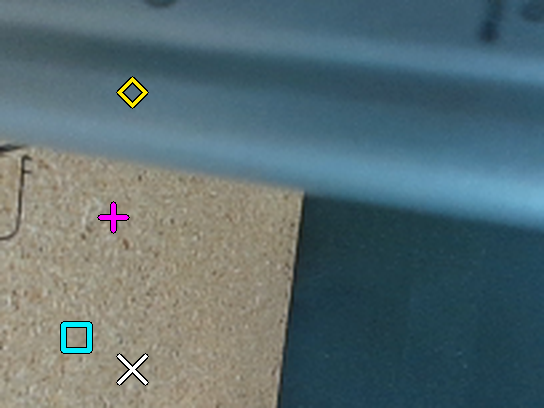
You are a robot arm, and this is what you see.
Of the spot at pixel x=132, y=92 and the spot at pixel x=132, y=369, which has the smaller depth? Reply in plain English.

The spot at pixel x=132, y=92 is nearer.

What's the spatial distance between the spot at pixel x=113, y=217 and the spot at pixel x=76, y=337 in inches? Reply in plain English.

They're about 1.6 inches apart.

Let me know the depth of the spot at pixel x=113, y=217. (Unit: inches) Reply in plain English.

Maybe 10.8 inches.

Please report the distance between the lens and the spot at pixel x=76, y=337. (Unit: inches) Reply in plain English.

Maybe 10.5 inches.

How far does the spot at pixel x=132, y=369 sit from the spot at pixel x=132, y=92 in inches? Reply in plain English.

The distance is about 10.0 inches.

